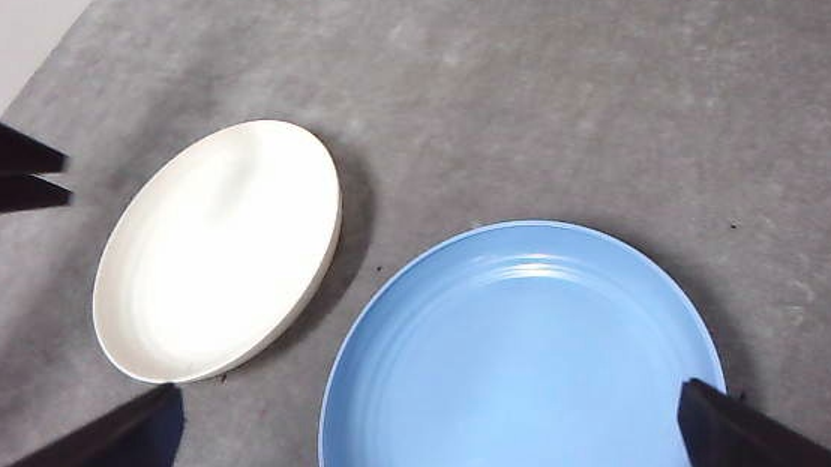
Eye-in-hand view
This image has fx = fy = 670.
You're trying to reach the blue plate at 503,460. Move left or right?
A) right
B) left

A

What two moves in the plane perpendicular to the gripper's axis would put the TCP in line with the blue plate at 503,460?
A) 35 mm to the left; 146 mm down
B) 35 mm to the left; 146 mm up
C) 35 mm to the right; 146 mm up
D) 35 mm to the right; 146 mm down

D

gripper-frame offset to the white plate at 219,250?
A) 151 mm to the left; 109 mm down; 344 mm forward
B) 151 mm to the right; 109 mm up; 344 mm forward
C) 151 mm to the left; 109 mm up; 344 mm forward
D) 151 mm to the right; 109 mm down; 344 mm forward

A

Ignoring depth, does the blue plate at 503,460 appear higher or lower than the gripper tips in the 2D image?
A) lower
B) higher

A

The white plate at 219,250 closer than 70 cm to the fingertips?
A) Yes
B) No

A

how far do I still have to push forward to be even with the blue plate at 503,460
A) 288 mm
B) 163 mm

B

